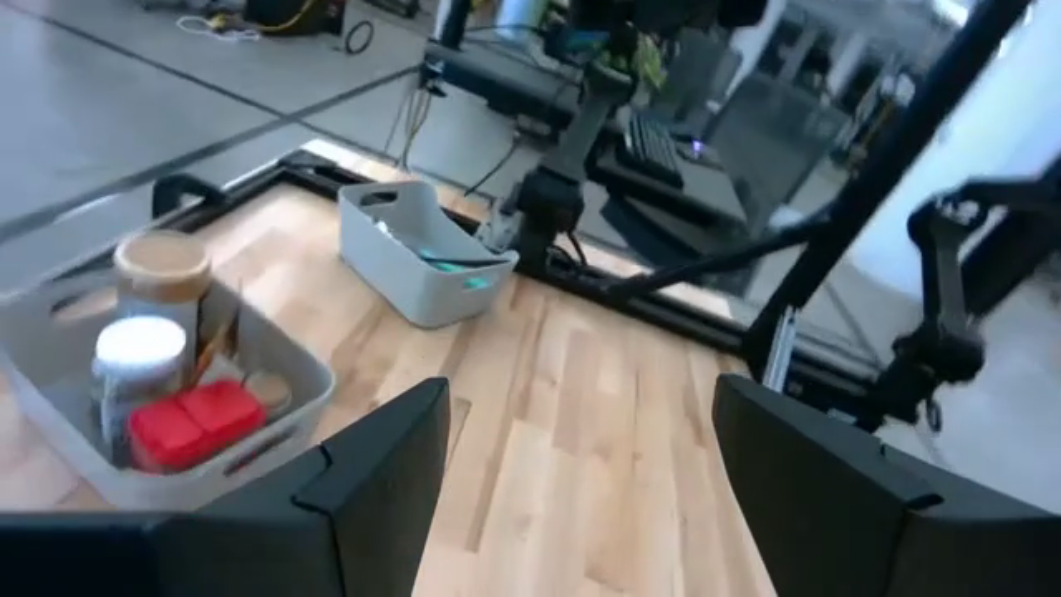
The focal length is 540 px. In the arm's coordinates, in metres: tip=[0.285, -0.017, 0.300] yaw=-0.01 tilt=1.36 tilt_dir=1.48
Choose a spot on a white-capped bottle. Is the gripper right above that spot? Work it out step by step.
White-capped bottle: at (140, 352)
Spot straight below the gripper: below the picture
Offset right in the picture ≈ -0.197 m
Offset up in the picture ≈ 0.172 m
Picture right, in the arm's axes = (cos(yaw), sin(yaw)) = (cos(-0.01), sin(-0.01)) = (1.000, -0.010)
Picture up, in the arm's axes = (-sin(yaw), cos(yaw)) = (0.010, 1.000)
Move = offset right × picture right + offset up × picture up = -0.197 × (1.000, -0.010) + 0.172 × (0.010, 1.000) = (-0.195, 0.174) m
Goal = tip + move = (0.285, -0.017) + (-0.195, 0.174) = (0.090, 0.157) m
Distance to move = √((-0.195)² + 0.174²) = 0.261 m
Lined up (within 0.02 m)? 0.261 ≥ 0.02, so no
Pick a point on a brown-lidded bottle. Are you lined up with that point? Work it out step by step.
Brown-lidded bottle: at (163, 262)
Spot straight below the gripper: below the picture
Offset right in the picture ≈ -0.229 m
Offset up in the picture ≈ 0.255 m
Picture right, in the arm's axes = (cos(yaw), sin(yaw)) = (cos(-0.01), sin(-0.01)) = (1.000, -0.010)
Picture up, in the arm's axes = (-sin(yaw), cos(yaw)) = (0.010, 1.000)
Move = offset right × picture right + offset up × picture up = -0.229 × (1.000, -0.010) + 0.255 × (0.010, 1.000) = (-0.226, 0.257) m
Goal = tip + move = (0.285, -0.017) + (-0.226, 0.257) = (0.059, 0.240) m
Distance to move = √((-0.226)² + 0.257²) = 0.342 m
Lined up (within 0.02 m)? 0.342 ≥ 0.02, so no
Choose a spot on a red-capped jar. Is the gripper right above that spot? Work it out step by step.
Red-capped jar: at (184, 422)
Spot straight below the gripper: below the picture
Offset right in the picture ≈ -0.160 m
Offset up in the picture ≈ 0.149 m
Picture right, in the arm's axes = (cos(yaw), sin(yaw)) = (cos(-0.01), sin(-0.01)) = (1.000, -0.010)
Picture up, in the arm's axes = (-sin(yaw), cos(yaw)) = (0.010, 1.000)
Move = offset right × picture right + offset up × picture up = -0.160 × (1.000, -0.010) + 0.149 × (0.010, 1.000) = (-0.159, 0.151) m
Goal = tip + move = (0.285, -0.017) + (-0.159, 0.151) = (0.126, 0.134) m
Distance to move = √((-0.159)² + 0.151²) = 0.219 m
Lined up (within 0.02 m)? 0.219 ≥ 0.02, so no
